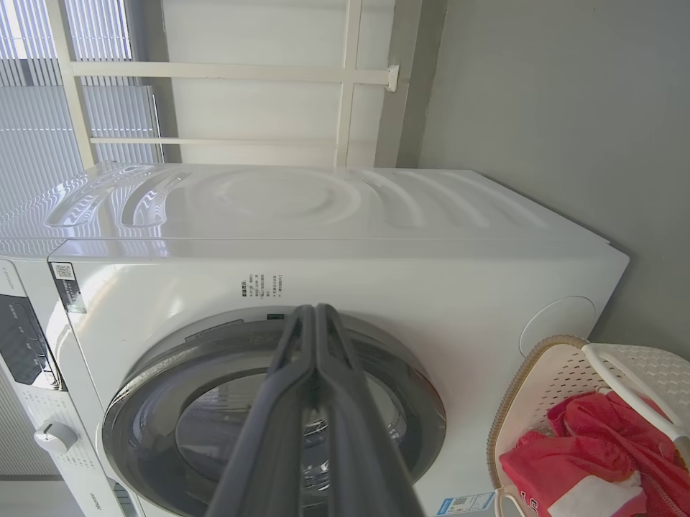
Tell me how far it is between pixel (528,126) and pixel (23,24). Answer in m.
That's roughly 1.302 metres.
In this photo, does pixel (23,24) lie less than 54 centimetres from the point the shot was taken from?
no
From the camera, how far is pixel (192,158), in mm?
That's 1062 millimetres.
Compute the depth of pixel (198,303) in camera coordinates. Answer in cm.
Close to 36.4 centimetres.
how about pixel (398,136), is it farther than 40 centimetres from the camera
yes
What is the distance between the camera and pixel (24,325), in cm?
About 35.6 centimetres.
